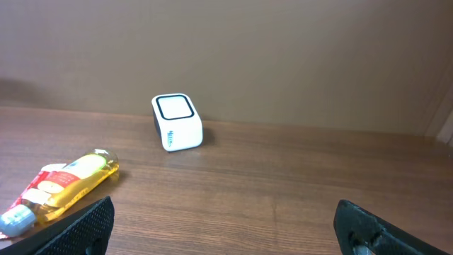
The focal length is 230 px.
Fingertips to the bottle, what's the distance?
Approx. 31.2 centimeters
